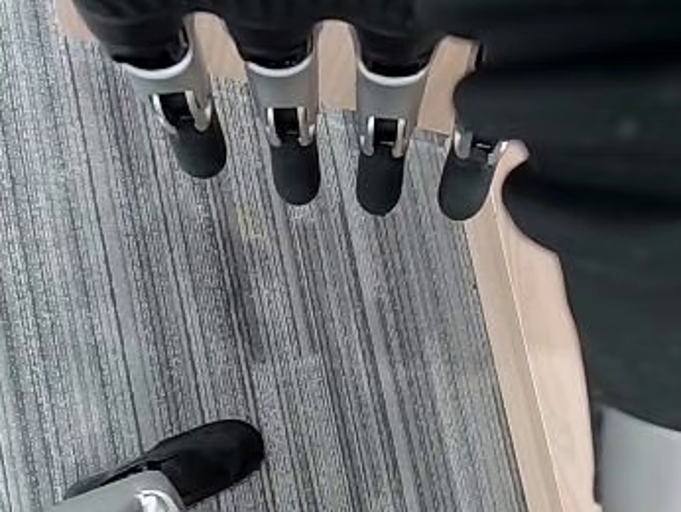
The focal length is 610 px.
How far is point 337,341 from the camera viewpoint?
57.8 cm

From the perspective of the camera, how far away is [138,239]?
546 millimetres

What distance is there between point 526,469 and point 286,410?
251mm

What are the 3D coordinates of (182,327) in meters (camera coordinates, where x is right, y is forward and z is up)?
(-0.140, 0.537, -0.064)

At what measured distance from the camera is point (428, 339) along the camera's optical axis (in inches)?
23.98

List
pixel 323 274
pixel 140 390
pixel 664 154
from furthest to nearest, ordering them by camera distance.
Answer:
pixel 323 274, pixel 140 390, pixel 664 154

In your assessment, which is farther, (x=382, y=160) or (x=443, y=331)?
(x=443, y=331)

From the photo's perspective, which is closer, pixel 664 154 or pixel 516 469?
pixel 664 154

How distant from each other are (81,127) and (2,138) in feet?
0.207

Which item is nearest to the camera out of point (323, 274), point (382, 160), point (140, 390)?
point (382, 160)

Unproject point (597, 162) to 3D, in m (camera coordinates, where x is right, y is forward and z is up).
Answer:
(0.020, 0.050, 0.007)

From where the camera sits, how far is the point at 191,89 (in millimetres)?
140

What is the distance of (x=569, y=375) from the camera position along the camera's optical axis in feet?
1.924

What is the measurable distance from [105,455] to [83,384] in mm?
62

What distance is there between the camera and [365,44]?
0.442 ft

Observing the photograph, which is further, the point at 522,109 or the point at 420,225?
the point at 420,225

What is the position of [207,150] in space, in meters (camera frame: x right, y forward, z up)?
(-0.036, 0.174, 0.028)

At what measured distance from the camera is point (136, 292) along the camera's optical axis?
0.533m

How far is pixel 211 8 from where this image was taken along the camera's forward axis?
0.083 m

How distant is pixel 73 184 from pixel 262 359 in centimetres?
22.0

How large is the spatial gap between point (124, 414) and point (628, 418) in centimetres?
50.6

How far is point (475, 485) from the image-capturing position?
23.04 inches

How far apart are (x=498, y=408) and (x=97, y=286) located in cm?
40.1
